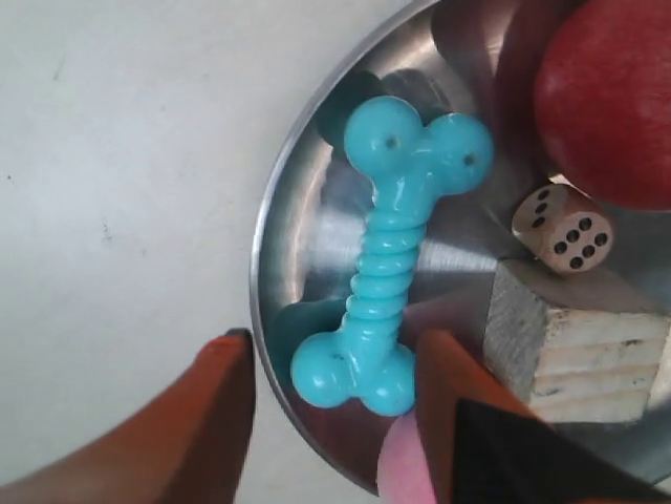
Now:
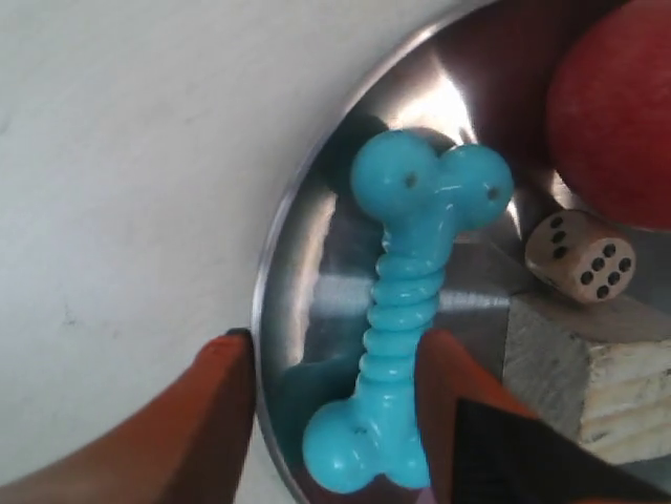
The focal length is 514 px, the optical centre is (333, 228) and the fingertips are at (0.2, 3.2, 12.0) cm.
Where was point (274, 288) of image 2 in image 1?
[273, 229]
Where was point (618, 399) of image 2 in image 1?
[573, 361]
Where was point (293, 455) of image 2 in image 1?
[283, 374]
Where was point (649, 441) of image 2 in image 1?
[604, 405]
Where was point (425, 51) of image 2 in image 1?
[419, 23]
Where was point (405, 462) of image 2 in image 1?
[376, 390]
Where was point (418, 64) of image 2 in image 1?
[414, 34]
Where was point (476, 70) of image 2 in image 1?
[469, 43]
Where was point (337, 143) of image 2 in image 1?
[334, 103]
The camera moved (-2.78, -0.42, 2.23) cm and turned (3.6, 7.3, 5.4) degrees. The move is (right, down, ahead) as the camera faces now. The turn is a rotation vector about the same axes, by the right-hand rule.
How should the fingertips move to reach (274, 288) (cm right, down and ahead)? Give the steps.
Same point in image 1: (273, 229)
Lens distortion: small
Without the rotation = (273, 229) rotated by (-3.6, -7.3, -5.4) degrees = (207, 271)
Shift in x = 207 - 274 = -67 px
Pixels from centre = 207 - 333 = -126 px
Depth = (focal length × move right - pixels from centre × move ahead) / shift = (514 × (-2.78) - (-126) × 2.23) / (-67) = (-1428.92 - (-280.98)) / (-67) = -1147.94 / (-67) = 17.1 cm
Right of the camera = (x - centre x) × depth / focal length = (274 - 333) × 17.1 / 514 = -2.0 cm
Down from the camera = (y - centre y) × depth / focal length = (288 - 228) × 17.1 / 514 = 2.0 cm
Offset = (right, down, depth) - fingertips = (-2.0, 2.0, 17.1) - (0.2, 3.2, 12.0) = (-2.2, -1.2, 5.1) cm
Would the fingertips close on that exact spot? no
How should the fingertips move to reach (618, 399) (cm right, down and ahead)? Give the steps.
Same point in image 1: (573, 361)
Lens distortion: small
Without the rotation = (573, 361) rotated by (-3.6, -7.3, -5.4) degrees = (513, 369)
Shift in x = 513 - 618 = -105 px
Pixels from centre = 513 - 333 = 180 px
Depth = (focal length × move right - pixels from centre × move ahead) / shift = (514 × (-2.78) - 180 × 2.23) / (-105) = (-1428.92 - 401.4) / (-105) = -1830.32 / (-105) = 17.4 cm
Right of the camera ≈ 9.5 cm
Down from the camera ≈ 5.7 cm
Offset = (right, down, depth) - fingertips = (9.5, 5.7, 17.4) - (0.2, 3.2, 12.0) = (9.3, 2.5, 5.4) cm
Would the fingertips close on that exact spot? no
